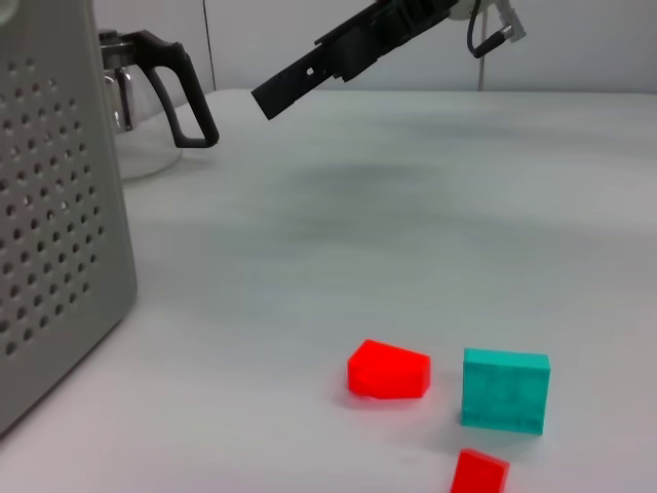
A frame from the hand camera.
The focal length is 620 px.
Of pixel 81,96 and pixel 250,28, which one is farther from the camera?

Pixel 250,28

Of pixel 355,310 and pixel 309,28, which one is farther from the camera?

Pixel 309,28

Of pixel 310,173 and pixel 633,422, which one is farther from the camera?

Pixel 310,173

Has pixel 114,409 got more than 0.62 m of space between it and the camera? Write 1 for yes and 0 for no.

0

